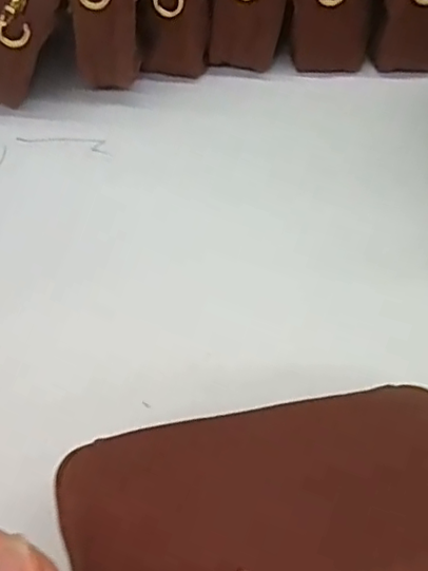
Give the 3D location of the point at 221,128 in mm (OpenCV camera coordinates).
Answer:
(5, -131, 550)

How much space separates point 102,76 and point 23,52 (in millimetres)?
67

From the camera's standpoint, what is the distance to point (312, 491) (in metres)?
0.260

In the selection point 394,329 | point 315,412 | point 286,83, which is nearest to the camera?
point 315,412

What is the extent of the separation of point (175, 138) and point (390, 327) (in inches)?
9.17

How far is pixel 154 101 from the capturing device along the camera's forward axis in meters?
0.561

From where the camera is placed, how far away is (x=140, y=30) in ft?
1.787

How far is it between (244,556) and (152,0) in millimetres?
436

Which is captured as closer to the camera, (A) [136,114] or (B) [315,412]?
(B) [315,412]

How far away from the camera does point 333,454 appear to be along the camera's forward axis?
273 mm

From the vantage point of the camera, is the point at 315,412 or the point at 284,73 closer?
the point at 315,412

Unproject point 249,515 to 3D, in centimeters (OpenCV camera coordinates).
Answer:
(1.4, 9.1, 24.6)

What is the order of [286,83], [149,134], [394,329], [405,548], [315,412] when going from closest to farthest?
1. [405,548]
2. [315,412]
3. [394,329]
4. [149,134]
5. [286,83]

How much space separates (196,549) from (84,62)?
417 mm

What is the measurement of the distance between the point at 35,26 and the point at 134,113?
0.103 meters

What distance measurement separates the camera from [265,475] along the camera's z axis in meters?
0.262

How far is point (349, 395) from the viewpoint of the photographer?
29.9 centimetres

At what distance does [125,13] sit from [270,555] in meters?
0.416

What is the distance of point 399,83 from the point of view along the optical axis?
1.901 feet

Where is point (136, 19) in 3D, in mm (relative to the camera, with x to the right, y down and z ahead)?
(-63, -211, 527)

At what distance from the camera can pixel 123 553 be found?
22.9 centimetres

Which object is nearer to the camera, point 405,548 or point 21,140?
point 405,548

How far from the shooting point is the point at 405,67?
0.579 m
